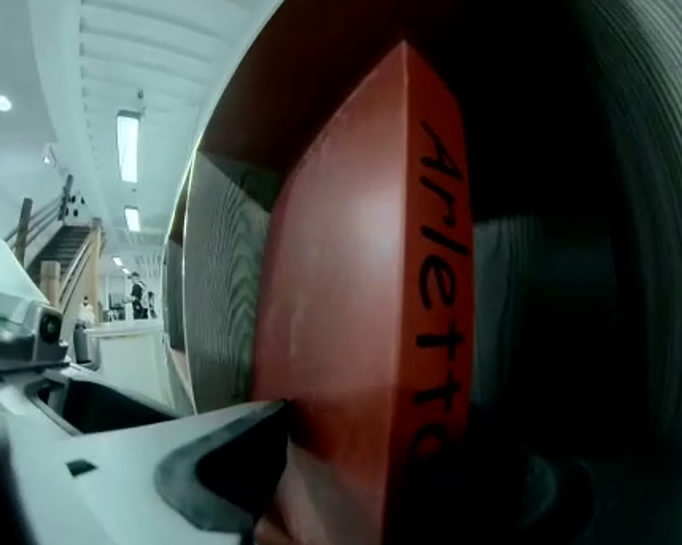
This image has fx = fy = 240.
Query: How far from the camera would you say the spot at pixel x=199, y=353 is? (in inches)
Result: The depth is 6.8 inches.
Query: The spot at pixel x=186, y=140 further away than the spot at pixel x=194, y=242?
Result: yes
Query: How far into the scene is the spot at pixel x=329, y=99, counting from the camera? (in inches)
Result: 5.9 inches or so.
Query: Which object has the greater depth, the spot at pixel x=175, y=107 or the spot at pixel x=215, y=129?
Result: The spot at pixel x=175, y=107, I'd say.
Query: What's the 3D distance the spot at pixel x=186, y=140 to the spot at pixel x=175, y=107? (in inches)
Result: Estimated: 19.1 inches.
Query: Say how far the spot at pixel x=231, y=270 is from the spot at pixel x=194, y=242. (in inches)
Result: approx 1.5 inches
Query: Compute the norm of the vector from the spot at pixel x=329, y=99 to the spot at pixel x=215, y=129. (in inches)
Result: The distance is about 3.6 inches.
